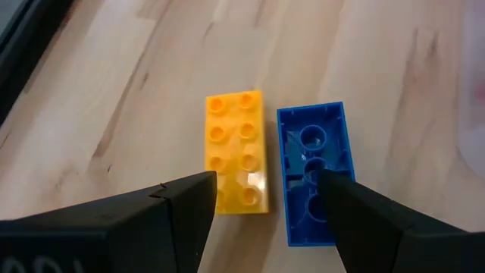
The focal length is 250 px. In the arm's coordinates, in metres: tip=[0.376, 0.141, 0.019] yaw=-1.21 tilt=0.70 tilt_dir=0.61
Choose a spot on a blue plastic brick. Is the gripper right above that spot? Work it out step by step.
Blue plastic brick: at (312, 174)
Where the gripper would land: (269, 184)
Error right in the picture: about 0.020 m
Error up in the picture: about 0.004 m
Picture right, in the arm's axes = (cos(yaw), sin(yaw)) = (cos(-1.21), sin(-1.21)) = (0.353, -0.936)
Picture up, in the arm's axes = (-sin(yaw), cos(yaw)) = (0.936, 0.353)
Move = error right * picture right + error up * picture up = 0.020 * (0.353, -0.936) + 0.004 * (0.936, 0.353) = (0.011, -0.017) m
Goal = tip + move = (0.376, 0.141) + (0.011, -0.017) = (0.387, 0.124) m
Length of the move = sqrt(0.011^2 + (-0.017)^2) = 0.02025 m
Lined up (within 0.02 m)? 0.02025 >= 0.02, so no
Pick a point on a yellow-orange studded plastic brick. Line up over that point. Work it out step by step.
Yellow-orange studded plastic brick: at (236, 152)
Where the gripper would land: (269, 184)
Error right in the picture: about -0.016 m
Error up in the picture: about 0.017 m
Picture right, in the arm's axes = (cos(yaw), sin(yaw)) = (cos(-1.21), sin(-1.21)) = (0.353, -0.936)
Picture up, in the arm's axes = (-sin(yaw), cos(yaw)) = (0.936, 0.353)
Move = error right * picture right + error up * picture up = -0.016 * (0.353, -0.936) + 0.017 * (0.936, 0.353) = (0.010, 0.021) m
Goal = tip + move = (0.376, 0.141) + (0.010, 0.021) = (0.386, 0.162) m
Length of the move = sqrt(0.010^2 + 0.021^2) = 0.023 m
Lined up to begin with (within 0.02 m)? 0.023 >= 0.02, so no
